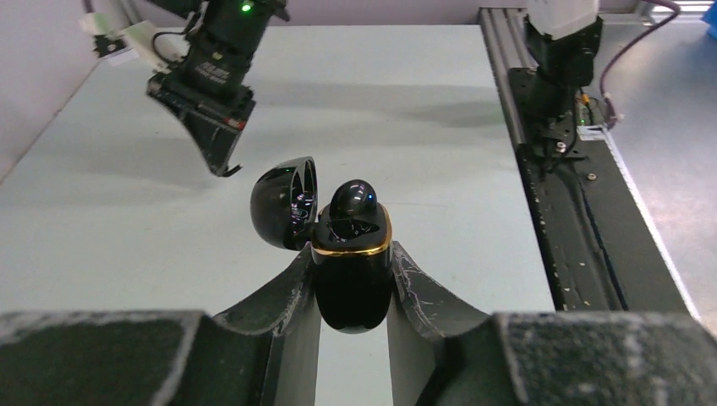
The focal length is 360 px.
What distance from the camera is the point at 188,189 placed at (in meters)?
0.480

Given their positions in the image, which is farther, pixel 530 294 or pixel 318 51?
pixel 318 51

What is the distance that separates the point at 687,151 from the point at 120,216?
0.750 m

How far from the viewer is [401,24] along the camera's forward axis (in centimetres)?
74.7

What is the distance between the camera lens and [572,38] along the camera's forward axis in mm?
409

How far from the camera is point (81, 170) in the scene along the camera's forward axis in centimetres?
50.7

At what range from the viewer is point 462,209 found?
0.446 metres

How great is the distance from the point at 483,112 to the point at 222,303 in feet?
1.454

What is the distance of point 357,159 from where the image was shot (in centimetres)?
50.0

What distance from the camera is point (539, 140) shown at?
0.494 metres

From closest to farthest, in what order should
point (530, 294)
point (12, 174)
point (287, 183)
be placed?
1. point (287, 183)
2. point (530, 294)
3. point (12, 174)

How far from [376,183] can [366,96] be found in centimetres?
18.0

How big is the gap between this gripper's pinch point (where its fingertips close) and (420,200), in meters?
0.317

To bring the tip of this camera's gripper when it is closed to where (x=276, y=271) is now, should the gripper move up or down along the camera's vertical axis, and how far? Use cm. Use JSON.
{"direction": "down", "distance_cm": 5.7}

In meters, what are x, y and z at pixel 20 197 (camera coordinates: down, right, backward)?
(-0.008, -0.456, -0.483)

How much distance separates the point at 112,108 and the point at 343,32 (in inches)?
16.70

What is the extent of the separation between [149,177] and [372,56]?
1.352 ft

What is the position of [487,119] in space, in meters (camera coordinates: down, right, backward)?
(-0.124, 0.187, -0.539)

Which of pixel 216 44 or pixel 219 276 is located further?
pixel 219 276

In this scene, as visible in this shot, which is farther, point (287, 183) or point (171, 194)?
point (171, 194)

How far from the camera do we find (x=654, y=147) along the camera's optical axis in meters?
0.491

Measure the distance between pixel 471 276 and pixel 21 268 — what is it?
0.514m

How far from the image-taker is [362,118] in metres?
0.548

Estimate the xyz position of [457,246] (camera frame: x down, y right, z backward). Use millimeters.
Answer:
(49, 110, -415)

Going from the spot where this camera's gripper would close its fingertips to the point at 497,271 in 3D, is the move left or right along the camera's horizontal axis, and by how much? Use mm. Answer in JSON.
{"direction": "right", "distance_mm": 150}

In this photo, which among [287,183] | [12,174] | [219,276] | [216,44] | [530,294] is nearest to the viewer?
[287,183]

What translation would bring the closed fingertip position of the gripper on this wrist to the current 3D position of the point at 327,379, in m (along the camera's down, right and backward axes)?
(0.145, -0.030, -0.189)
